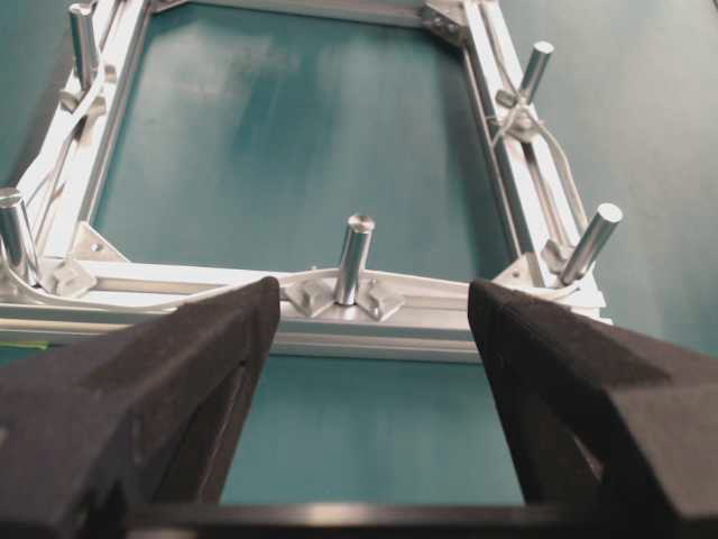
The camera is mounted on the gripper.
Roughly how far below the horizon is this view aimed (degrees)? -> 47°
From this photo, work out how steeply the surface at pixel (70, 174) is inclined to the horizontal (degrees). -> 5°
